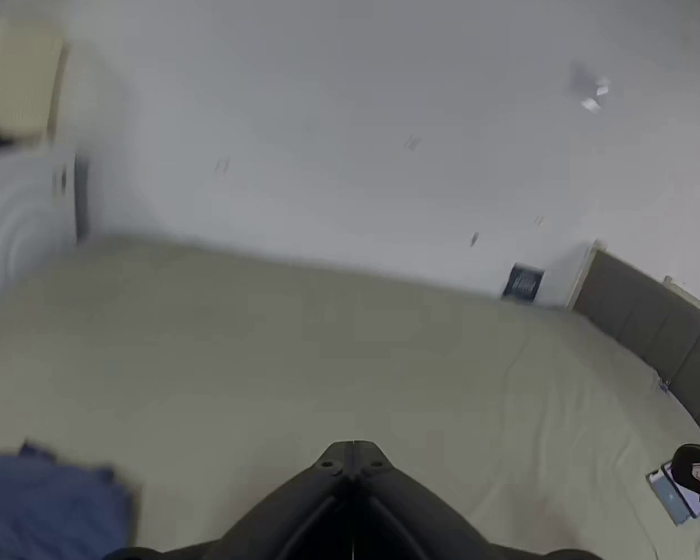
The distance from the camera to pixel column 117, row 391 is 428mm.
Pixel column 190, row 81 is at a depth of 922mm.
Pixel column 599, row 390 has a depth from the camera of 697mm.
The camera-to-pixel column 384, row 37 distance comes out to 917mm.
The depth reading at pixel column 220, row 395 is 494mm.
